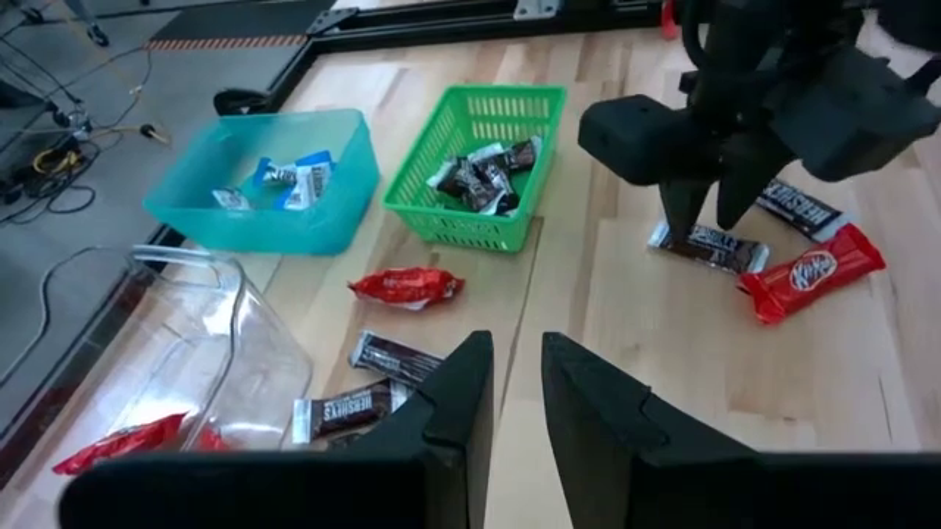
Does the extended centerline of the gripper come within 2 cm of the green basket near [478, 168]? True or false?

True

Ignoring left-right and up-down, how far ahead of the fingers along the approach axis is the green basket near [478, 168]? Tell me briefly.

Something like 31.7 cm.

